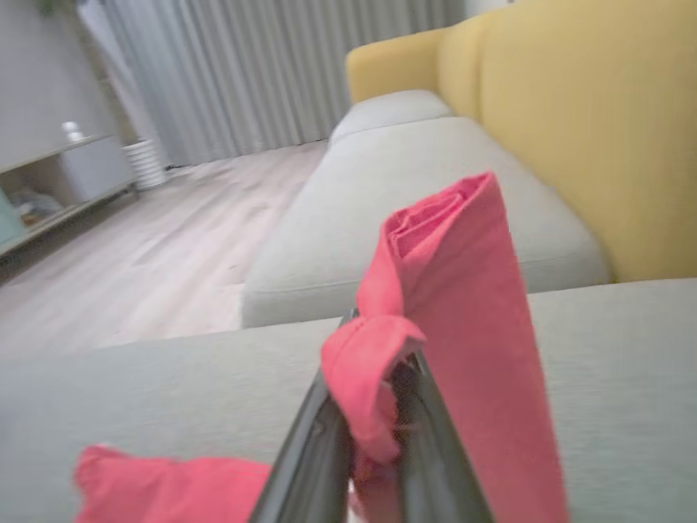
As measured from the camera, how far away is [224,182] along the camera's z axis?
8.985 ft

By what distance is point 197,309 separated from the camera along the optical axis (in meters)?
1.20

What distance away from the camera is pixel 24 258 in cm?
216.1

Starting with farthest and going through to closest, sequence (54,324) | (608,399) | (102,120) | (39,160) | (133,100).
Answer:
(133,100), (102,120), (39,160), (54,324), (608,399)

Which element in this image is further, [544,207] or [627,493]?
[544,207]

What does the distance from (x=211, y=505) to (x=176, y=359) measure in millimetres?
217

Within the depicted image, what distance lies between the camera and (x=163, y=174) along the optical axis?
3.15m

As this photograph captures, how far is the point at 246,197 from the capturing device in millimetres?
2252

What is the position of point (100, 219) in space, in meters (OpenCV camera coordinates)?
(-1.723, -0.291, 2.589)

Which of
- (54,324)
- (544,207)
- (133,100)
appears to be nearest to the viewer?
(544,207)

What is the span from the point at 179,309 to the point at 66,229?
1.93 meters

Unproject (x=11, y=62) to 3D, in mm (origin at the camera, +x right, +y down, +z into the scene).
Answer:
(-2123, -1256, 2353)

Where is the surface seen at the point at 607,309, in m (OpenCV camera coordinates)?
(0.233, 0.042, 0.304)

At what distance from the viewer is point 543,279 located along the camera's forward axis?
455 mm

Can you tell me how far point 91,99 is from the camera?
291.8 cm

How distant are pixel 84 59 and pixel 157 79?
616 millimetres

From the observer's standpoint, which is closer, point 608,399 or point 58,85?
point 608,399

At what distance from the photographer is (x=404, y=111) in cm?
163.9

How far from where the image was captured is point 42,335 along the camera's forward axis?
127.9cm

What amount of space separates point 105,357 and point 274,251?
28.5 cm

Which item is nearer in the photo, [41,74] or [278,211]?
[278,211]

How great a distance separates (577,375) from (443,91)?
2182mm

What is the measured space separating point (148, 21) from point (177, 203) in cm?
185.9
